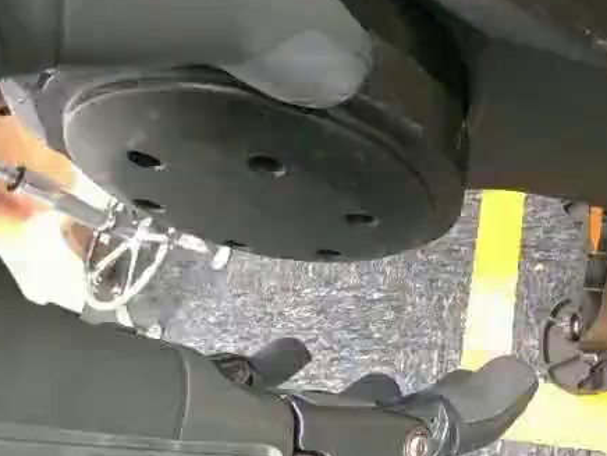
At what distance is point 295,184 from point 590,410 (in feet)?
1.89

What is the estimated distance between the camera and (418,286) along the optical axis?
83.6cm

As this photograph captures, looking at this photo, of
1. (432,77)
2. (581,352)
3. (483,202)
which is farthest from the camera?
(483,202)

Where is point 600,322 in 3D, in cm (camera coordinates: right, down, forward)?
(23.4, 7.5, 45.1)

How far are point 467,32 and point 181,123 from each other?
0.253ft

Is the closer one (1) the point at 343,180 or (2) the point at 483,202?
(1) the point at 343,180

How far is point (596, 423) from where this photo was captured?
59.6 centimetres

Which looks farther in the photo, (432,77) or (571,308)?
(571,308)

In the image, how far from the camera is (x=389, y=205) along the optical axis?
16.4 cm

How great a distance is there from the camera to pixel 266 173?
0.516 ft

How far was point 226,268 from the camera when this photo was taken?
3.852 feet

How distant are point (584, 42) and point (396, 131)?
0.211 ft

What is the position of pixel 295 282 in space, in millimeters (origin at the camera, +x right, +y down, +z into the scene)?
(-10, 91, 1019)

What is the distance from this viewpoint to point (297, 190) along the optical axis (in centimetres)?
16.3

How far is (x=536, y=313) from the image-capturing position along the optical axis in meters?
0.69

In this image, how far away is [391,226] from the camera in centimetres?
17.5

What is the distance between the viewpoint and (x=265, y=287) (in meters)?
1.07

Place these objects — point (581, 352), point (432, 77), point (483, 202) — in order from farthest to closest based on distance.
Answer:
point (483, 202) > point (581, 352) > point (432, 77)

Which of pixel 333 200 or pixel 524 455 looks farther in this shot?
pixel 524 455

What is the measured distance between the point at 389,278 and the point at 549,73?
2.391 feet

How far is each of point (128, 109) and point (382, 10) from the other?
2.53 inches

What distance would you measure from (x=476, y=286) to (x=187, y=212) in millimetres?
638

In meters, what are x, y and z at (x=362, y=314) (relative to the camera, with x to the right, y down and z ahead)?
(0.089, 0.127, 0.888)
